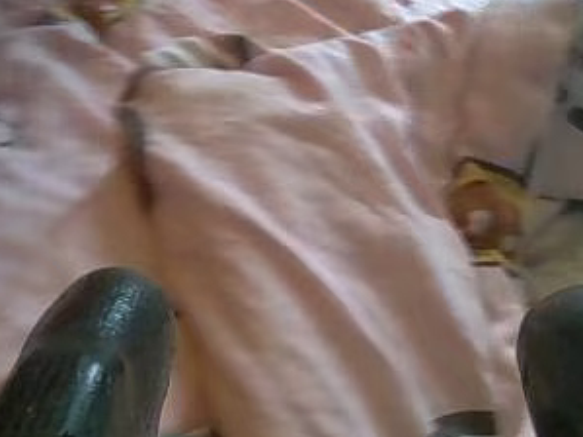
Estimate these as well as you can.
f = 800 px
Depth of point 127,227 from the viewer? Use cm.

33.7 centimeters.

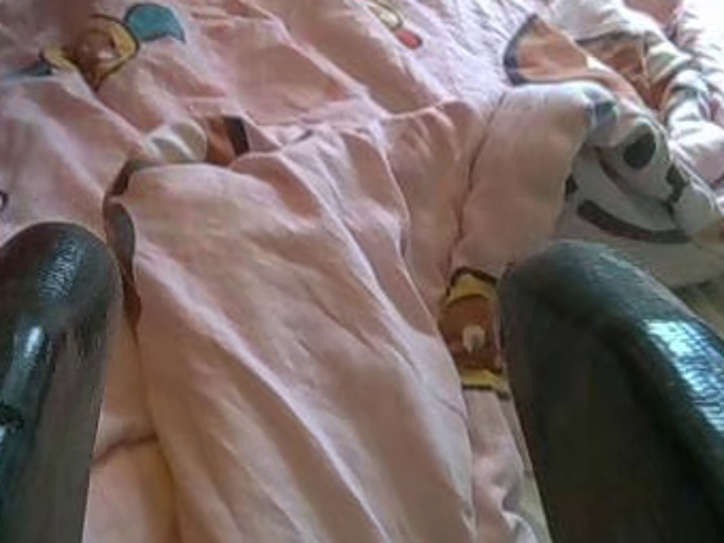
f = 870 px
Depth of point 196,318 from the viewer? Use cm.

32.9 centimeters.

